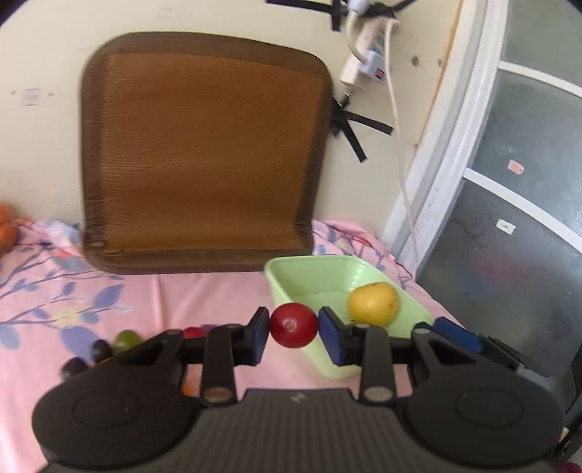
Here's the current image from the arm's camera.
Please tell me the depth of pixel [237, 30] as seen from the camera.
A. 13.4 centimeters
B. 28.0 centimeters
B. 28.0 centimeters

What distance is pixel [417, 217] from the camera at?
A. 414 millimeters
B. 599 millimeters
B. 599 millimeters

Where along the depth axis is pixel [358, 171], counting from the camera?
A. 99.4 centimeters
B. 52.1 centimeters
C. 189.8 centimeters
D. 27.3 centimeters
B. 52.1 centimeters

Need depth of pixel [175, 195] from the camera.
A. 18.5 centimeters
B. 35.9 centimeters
B. 35.9 centimeters

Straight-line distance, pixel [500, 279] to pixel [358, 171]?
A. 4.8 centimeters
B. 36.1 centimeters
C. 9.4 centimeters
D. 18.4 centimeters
B. 36.1 centimeters

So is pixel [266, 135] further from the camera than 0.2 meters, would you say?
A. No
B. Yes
B. Yes

